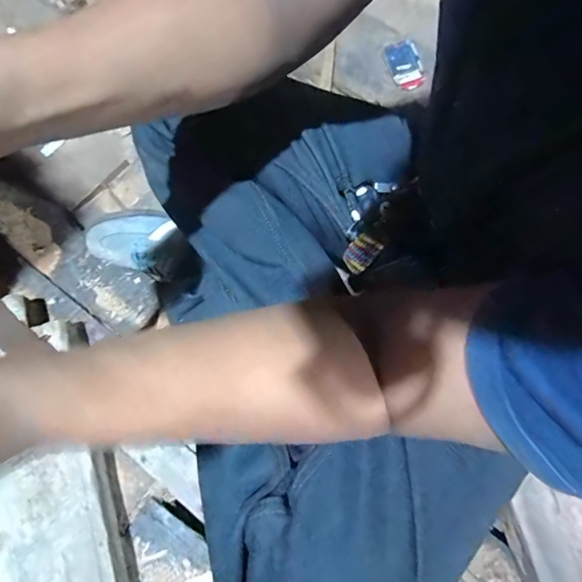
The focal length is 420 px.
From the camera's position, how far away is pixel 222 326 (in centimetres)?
25.2

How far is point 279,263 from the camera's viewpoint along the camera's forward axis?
47.0 centimetres

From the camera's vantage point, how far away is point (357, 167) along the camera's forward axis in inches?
18.34

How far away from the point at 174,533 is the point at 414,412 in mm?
437

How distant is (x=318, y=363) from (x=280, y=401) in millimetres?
31

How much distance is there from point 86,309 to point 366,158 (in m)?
0.446

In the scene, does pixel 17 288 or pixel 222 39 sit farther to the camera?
pixel 17 288

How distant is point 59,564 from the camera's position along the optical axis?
457 mm

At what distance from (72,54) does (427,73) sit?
0.705 m

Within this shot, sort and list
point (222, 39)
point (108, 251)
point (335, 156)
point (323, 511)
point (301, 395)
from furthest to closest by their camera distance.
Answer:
point (108, 251) → point (335, 156) → point (323, 511) → point (222, 39) → point (301, 395)

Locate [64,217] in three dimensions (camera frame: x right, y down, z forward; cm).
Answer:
(-36.1, -11.7, 66.6)

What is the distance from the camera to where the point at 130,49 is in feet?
0.792

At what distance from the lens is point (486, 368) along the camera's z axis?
187 mm

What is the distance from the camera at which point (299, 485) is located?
1.069 ft

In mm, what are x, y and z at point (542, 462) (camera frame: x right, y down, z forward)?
(107, 73, 178)

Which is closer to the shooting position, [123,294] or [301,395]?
[301,395]

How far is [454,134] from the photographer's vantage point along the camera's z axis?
479 millimetres

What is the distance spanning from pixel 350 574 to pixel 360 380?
14.8 centimetres

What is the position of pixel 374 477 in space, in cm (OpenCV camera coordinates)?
(6.5, 14.5, 32.6)

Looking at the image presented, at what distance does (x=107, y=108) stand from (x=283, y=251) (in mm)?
256

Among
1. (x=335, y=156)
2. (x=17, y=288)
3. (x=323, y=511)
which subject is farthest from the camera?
(x=17, y=288)

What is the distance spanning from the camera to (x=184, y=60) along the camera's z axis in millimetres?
262
